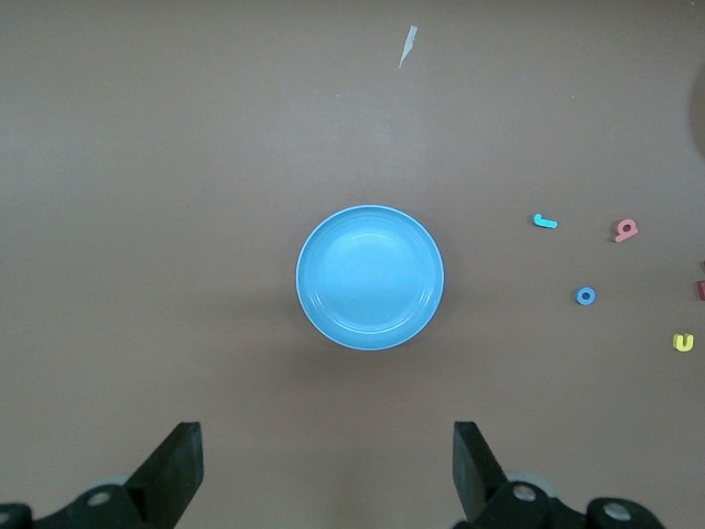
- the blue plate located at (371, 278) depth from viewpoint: 589 mm
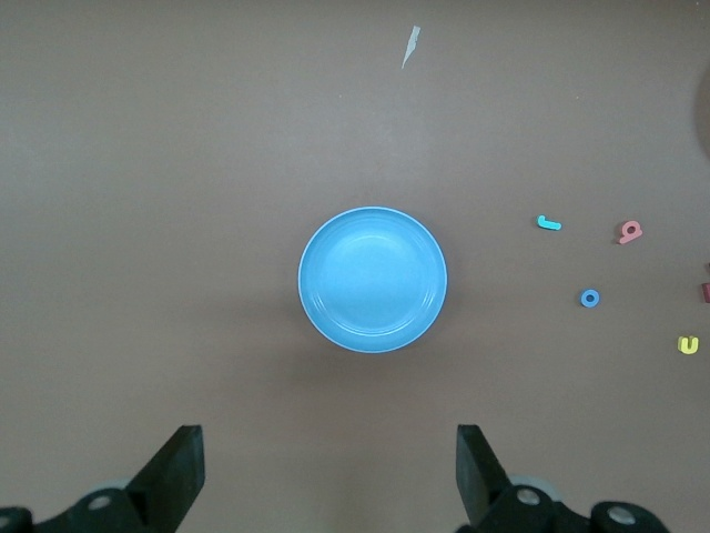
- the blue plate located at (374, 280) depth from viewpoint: 589 mm
